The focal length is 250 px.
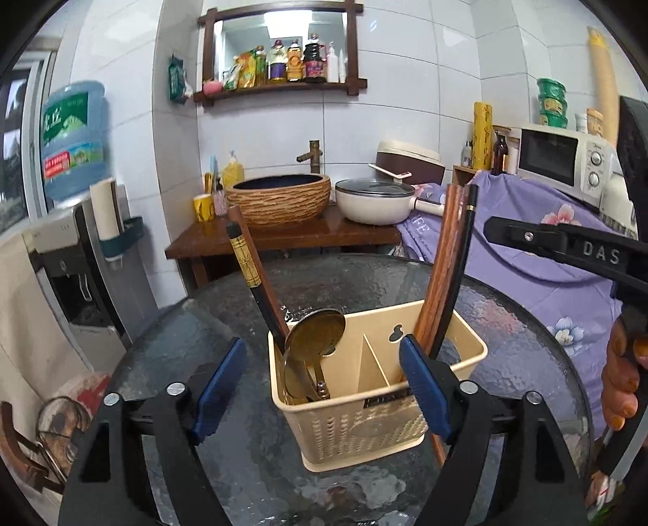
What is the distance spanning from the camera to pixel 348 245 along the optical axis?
780 millimetres

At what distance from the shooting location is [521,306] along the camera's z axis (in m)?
0.40

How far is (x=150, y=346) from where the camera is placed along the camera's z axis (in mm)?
343

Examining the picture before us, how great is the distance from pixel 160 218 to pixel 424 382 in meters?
0.92

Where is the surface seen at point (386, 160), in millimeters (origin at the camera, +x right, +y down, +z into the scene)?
(256, -455, 913)

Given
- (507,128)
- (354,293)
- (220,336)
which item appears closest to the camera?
(220,336)

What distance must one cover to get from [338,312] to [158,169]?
33.33 inches

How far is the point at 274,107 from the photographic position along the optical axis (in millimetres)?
929

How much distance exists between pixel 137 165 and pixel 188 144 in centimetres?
29.9

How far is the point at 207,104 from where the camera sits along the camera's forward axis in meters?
0.85

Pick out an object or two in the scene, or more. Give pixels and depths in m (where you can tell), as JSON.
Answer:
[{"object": "round glass table", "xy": [506, 324]}, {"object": "woven basin", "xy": [280, 198], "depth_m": 0.720}, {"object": "metal spoon", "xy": [316, 336], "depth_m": 0.166}, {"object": "white pot", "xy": [375, 202], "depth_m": 0.741}, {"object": "black gold-banded chopstick", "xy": [251, 267], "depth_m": 0.145}, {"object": "water dispenser", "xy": [73, 251]}]

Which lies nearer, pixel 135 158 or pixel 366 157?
pixel 135 158

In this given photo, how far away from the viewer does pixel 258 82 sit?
2.621 feet

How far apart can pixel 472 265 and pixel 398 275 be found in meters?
0.33

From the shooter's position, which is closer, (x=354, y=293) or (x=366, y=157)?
(x=354, y=293)

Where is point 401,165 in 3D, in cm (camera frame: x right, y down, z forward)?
(30.5, -42.0, 88.2)

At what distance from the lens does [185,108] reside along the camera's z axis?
2.499 feet

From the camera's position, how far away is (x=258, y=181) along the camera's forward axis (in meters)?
0.99
